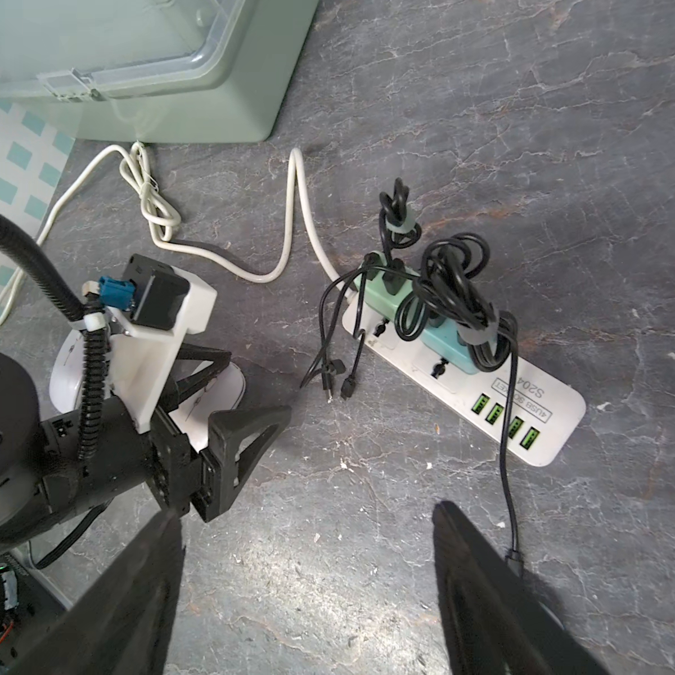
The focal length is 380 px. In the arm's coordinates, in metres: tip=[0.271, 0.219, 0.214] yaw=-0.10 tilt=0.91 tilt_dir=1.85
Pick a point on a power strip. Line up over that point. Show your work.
Power strip: at (536, 422)
Where the gripper would land: (425, 502)
Gap right in the image: about 0.074 m
Gap up in the image: about 0.045 m
Image right, in the arm's axes = (cos(yaw), sin(yaw)) = (cos(-0.10), sin(-0.10)) = (0.995, -0.100)
Image up, in the arm's axes = (-sin(yaw), cos(yaw)) = (0.100, 0.995)
Move = gap right * image right + gap up * image up = 0.074 * (0.995, -0.100) + 0.045 * (0.100, 0.995) = (0.078, 0.037) m
Goal = tip + move = (0.271, 0.219) + (0.078, 0.037) = (0.349, 0.256) m
Length of the move = sqrt(0.078^2 + 0.037^2) = 0.086 m
Lined up before the move (within 0.02 m)? 0.086 >= 0.02, so no
